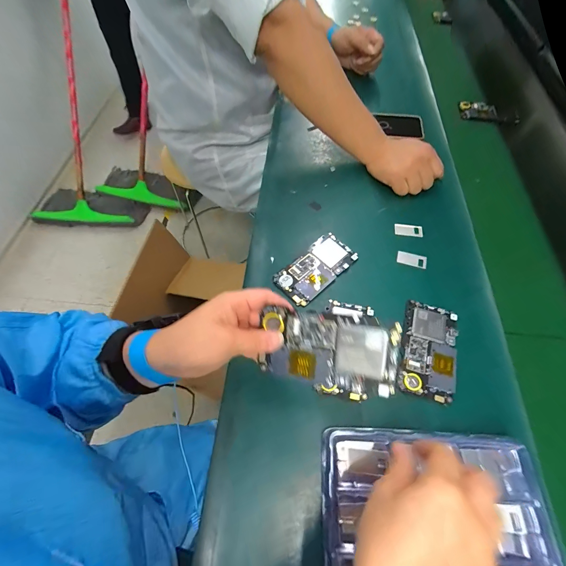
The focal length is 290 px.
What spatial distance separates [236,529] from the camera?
288 millimetres

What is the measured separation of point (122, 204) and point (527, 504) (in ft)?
5.443

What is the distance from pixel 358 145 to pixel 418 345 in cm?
34.9

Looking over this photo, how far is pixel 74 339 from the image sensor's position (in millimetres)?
281

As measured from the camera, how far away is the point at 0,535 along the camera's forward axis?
0.507 ft

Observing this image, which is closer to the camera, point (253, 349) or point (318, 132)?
point (253, 349)

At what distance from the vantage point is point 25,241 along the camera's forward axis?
1280 millimetres

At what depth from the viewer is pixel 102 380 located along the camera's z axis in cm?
27.1

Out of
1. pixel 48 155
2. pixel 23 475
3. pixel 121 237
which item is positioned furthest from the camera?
pixel 121 237

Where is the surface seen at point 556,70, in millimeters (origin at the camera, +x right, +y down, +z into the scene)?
(683, -529, 716)

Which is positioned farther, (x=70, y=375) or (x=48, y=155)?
(x=48, y=155)

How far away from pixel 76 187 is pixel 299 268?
1532 millimetres

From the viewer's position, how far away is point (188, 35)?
586 mm

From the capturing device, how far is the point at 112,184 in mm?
1405

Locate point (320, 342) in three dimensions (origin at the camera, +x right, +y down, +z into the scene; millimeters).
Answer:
(35, 54, 259)

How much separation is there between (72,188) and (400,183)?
160.3cm

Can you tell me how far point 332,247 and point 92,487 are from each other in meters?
0.380

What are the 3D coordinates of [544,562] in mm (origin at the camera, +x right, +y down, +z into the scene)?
(231, 247, 247)

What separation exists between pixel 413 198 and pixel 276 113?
36.9cm

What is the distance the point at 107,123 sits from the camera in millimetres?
1409

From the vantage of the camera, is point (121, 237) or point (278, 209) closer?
point (278, 209)

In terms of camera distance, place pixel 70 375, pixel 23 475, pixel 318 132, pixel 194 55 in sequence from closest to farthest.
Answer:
pixel 23 475 < pixel 70 375 < pixel 318 132 < pixel 194 55

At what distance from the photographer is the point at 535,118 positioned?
0.735m
